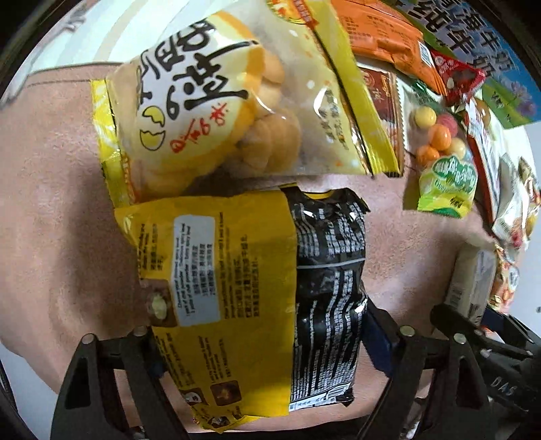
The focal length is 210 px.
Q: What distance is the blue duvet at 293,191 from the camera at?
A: I can't see the blue duvet here.
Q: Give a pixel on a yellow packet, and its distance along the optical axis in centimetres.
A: 216,270, 6.2 cm
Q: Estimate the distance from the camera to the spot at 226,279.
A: 6.3 cm.
